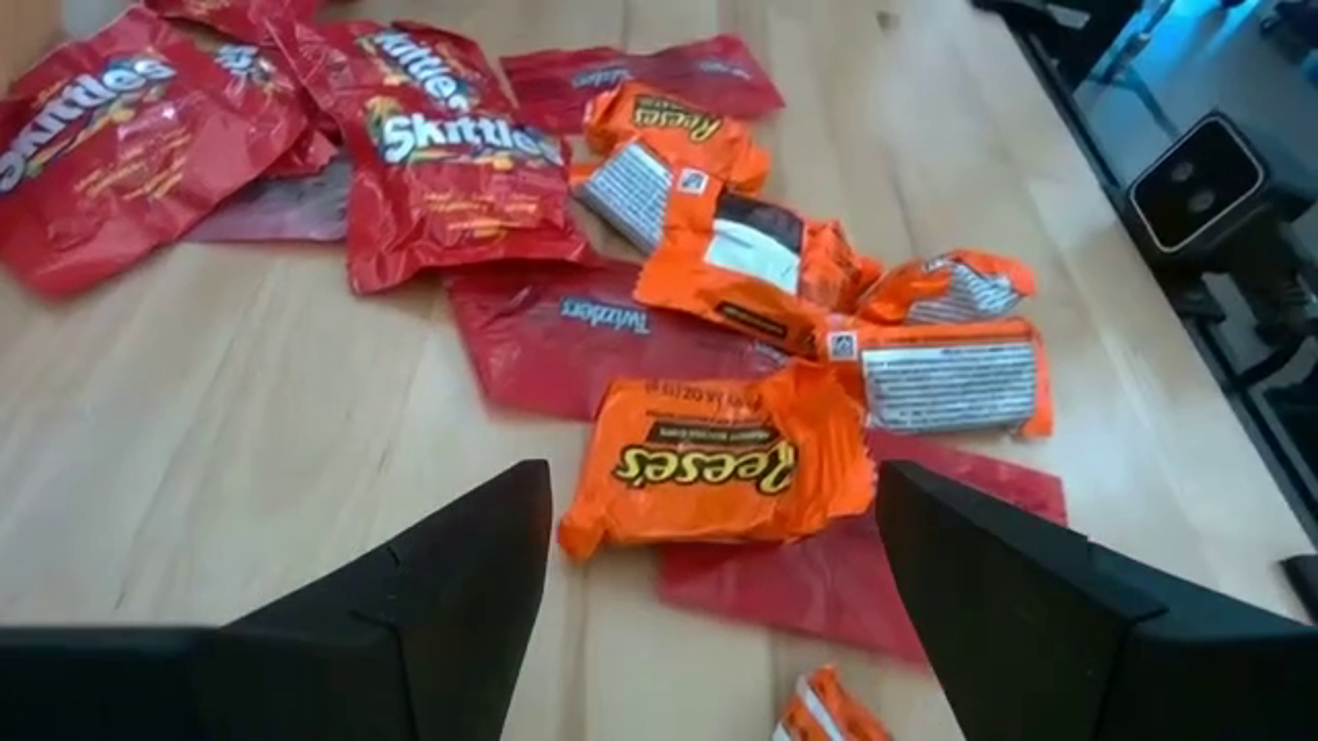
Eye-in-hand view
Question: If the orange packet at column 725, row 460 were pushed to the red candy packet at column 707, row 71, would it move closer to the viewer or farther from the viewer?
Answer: Farther.

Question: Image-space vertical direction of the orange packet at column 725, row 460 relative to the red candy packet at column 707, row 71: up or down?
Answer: Down.

